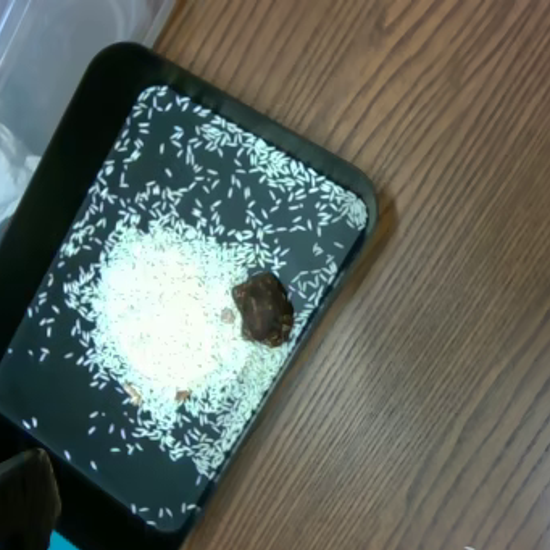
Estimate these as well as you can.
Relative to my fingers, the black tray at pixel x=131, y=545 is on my left.
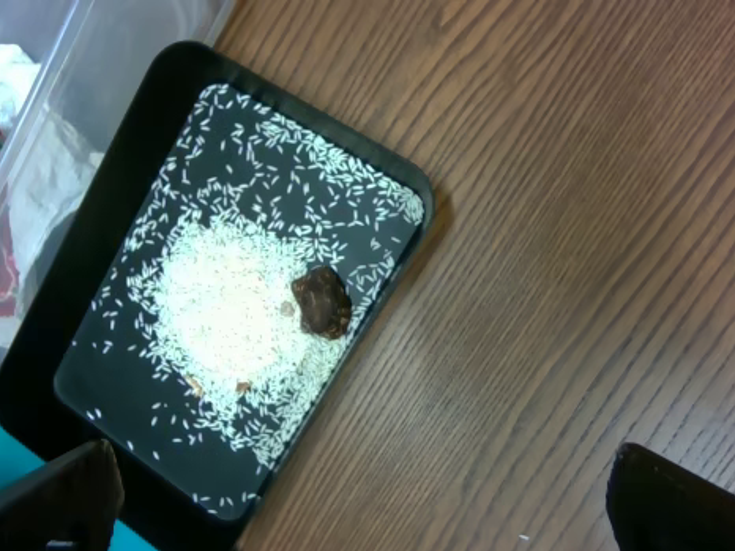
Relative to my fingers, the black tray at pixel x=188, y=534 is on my left.
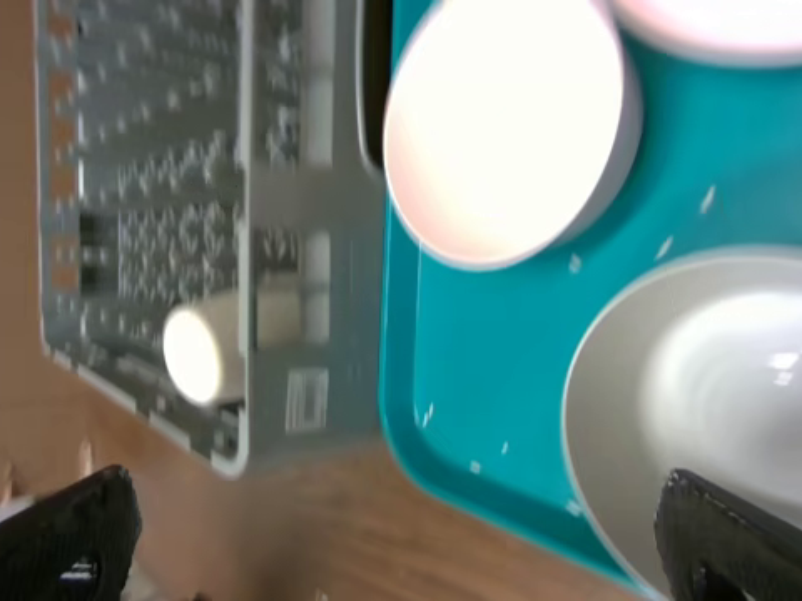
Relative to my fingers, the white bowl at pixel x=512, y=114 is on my right.
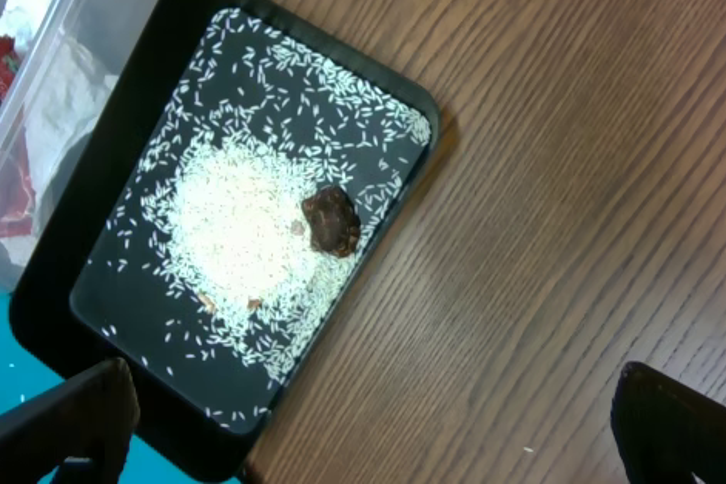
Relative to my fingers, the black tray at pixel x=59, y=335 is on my left.
